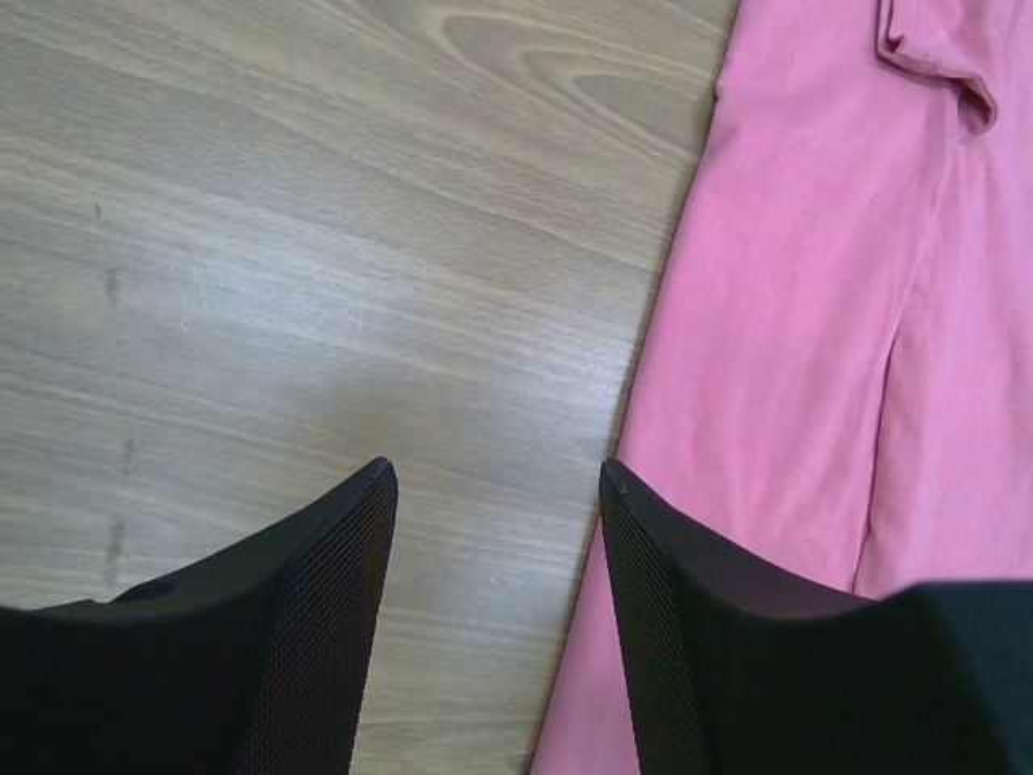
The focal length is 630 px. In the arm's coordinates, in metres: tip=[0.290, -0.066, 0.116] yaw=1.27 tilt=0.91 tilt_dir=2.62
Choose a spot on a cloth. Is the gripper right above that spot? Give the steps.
Cloth: pixel (830, 407)
Spot straight below the gripper: (431, 443)
Gap right in the picture ≈ 0.185 m
Gap up in the picture ≈ 0.014 m
Picture right, in the arm's axes = (cos(yaw), sin(yaw)) = (cos(1.27), sin(1.27)) = (0.296, 0.955)
Picture up, in the arm's axes = (-sin(yaw), cos(yaw)) = (-0.955, 0.296)
Move = gap right × picture right + gap up × picture up = 0.185 × (0.296, 0.955) + 0.014 × (-0.955, 0.296) = (0.041, 0.181) m
Goal = tip + move = (0.290, -0.066) + (0.041, 0.181) = (0.331, 0.115) m
Length of the move = √(0.041² + 0.181²) = 0.186 m
Lined up (within 0.02 m)? 0.186 ≥ 0.02, so no
